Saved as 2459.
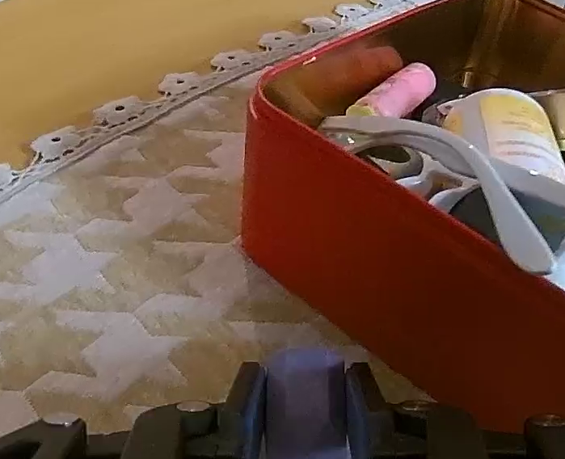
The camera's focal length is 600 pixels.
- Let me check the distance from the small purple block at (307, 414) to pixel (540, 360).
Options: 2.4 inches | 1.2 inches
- 2.4 inches
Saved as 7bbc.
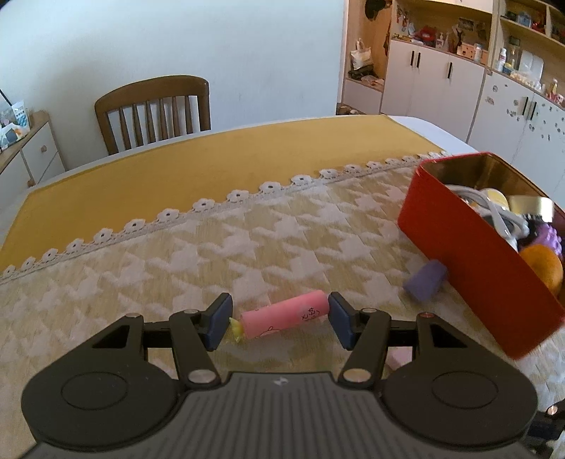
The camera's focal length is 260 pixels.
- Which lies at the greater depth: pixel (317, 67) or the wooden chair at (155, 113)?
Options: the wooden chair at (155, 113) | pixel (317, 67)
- pixel (317, 67)
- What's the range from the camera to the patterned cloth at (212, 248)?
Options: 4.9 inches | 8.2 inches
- 8.2 inches
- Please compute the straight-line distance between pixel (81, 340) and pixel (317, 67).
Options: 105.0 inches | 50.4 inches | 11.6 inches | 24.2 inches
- 50.4 inches
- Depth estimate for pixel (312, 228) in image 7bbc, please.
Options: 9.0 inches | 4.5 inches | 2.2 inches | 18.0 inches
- 9.0 inches
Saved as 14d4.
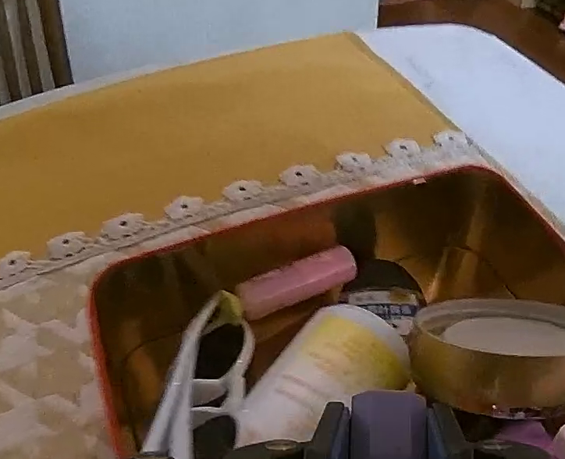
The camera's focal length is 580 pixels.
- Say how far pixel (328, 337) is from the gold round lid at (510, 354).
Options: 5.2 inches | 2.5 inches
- 2.5 inches
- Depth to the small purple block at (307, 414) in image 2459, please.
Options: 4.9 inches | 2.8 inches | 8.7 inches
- 4.9 inches
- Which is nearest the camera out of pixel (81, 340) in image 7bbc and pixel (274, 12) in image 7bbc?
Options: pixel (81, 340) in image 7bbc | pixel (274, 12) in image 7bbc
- pixel (81, 340) in image 7bbc
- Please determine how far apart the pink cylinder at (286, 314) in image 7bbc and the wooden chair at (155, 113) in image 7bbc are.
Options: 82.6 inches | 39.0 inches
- 39.0 inches
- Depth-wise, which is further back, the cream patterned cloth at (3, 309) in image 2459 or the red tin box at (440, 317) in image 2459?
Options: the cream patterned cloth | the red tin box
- the cream patterned cloth
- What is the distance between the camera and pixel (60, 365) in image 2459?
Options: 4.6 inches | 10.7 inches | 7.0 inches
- 7.0 inches
